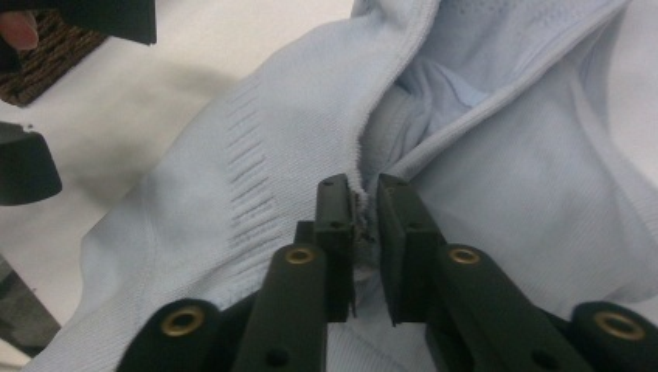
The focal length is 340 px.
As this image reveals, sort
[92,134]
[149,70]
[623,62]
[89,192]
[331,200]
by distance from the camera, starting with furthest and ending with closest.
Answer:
[149,70] > [92,134] > [89,192] > [623,62] > [331,200]

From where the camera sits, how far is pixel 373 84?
0.105m

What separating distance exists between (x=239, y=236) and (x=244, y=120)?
1.77 inches

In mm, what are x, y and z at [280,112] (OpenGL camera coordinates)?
(-17, 25, -115)

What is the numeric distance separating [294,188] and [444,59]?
0.105 metres

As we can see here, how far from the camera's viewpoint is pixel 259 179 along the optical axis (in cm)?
10.6

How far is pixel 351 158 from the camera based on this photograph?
0.098 meters

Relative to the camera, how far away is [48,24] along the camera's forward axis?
26.9cm

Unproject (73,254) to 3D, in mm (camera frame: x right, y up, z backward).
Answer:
(-149, -41, -195)

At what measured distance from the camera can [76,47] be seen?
0.290 metres

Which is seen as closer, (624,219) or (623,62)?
(624,219)

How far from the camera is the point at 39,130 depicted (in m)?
0.261

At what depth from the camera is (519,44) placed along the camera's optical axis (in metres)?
0.144

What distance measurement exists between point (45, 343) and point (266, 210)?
0.535ft

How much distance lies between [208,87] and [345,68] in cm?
15.8

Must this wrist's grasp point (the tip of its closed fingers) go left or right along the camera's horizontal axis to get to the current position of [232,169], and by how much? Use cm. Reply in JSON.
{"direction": "left", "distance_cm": 4.2}

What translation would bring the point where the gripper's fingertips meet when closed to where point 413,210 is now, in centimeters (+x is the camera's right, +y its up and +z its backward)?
(1.1, 0.1, 3.2)

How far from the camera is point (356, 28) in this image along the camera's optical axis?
0.435 ft

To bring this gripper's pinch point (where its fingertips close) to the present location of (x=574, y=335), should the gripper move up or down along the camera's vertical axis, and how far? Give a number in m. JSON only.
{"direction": "down", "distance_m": 0.018}

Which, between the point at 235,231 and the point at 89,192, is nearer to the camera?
the point at 235,231

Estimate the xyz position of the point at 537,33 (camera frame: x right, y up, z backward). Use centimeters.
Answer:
(8.9, 6.5, -14.2)

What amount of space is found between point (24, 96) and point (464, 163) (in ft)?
1.124

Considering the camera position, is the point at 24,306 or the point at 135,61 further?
the point at 135,61

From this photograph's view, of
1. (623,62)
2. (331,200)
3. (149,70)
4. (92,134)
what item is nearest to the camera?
(331,200)

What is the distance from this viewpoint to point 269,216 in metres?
0.100

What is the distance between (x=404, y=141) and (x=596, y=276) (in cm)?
7.4

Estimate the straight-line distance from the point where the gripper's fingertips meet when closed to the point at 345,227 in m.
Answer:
0.039
